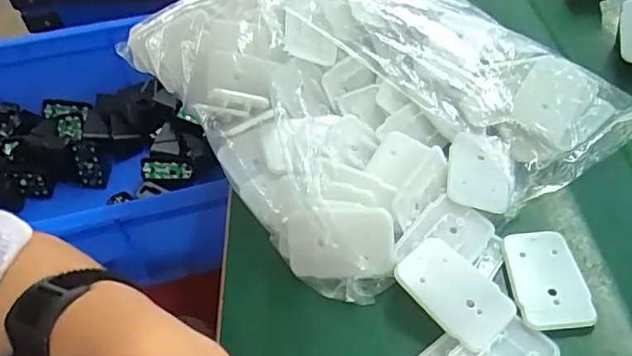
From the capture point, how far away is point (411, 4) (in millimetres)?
438

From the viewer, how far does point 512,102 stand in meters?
0.387

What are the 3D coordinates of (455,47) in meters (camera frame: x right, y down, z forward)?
(0.106, -0.098, 0.406)

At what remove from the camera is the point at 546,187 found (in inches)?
14.58

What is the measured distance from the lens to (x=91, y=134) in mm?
775

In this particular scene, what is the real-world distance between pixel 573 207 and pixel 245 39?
26.4cm

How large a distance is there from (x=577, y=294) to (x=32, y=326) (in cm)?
28.9

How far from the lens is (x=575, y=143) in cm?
37.8

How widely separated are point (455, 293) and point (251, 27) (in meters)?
0.245

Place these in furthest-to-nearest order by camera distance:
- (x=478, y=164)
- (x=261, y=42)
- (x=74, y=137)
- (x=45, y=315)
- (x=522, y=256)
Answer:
(x=74, y=137) → (x=261, y=42) → (x=478, y=164) → (x=522, y=256) → (x=45, y=315)

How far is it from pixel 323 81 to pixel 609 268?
24.4 centimetres

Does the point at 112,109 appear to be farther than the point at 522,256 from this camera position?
Yes

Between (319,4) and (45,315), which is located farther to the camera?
(319,4)

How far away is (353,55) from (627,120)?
0.207 metres

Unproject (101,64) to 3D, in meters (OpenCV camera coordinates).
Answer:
(-0.310, -0.165, 0.815)

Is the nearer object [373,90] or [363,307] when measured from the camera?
[363,307]

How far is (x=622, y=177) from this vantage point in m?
0.368

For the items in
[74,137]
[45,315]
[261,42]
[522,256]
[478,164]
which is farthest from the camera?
[74,137]

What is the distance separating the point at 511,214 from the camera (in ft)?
1.169

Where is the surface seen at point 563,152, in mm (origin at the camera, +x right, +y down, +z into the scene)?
(177, -18, 374)

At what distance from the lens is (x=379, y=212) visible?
32.8cm

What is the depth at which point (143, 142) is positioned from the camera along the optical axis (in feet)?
2.564

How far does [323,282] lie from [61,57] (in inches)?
24.94
